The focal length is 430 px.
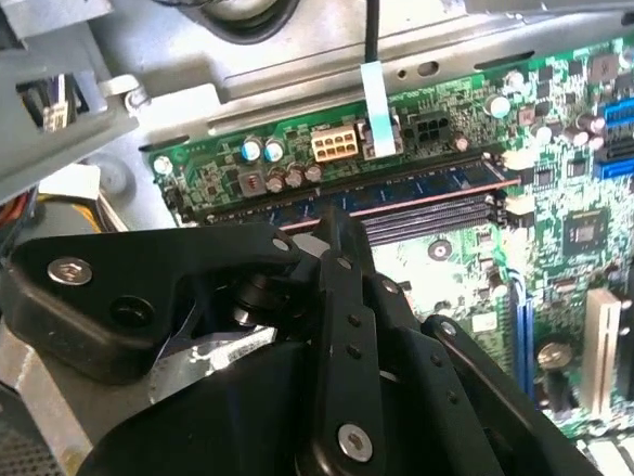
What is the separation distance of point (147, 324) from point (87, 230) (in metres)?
0.183

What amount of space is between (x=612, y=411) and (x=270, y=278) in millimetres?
277

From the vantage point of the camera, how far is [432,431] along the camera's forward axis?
7.2cm

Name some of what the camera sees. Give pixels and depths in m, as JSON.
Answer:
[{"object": "ram", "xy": [413, 190], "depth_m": 0.173}]

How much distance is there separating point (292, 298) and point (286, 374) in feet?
0.112

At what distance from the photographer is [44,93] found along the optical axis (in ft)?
0.532

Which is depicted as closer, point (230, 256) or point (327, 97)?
point (230, 256)

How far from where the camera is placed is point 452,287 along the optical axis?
0.226 metres

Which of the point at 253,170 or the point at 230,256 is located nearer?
the point at 230,256

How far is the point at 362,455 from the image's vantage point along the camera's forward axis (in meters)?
0.060

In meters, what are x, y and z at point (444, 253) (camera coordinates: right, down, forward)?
(0.065, 0.008, 0.216)

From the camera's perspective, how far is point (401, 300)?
0.117 metres

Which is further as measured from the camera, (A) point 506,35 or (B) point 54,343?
(A) point 506,35

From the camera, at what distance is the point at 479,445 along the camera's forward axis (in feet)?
0.233

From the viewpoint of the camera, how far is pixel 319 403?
6.6 centimetres

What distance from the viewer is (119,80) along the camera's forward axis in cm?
17.4

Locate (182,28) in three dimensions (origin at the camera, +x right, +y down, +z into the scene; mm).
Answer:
(-57, -89, 184)

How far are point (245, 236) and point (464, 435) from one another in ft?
0.212
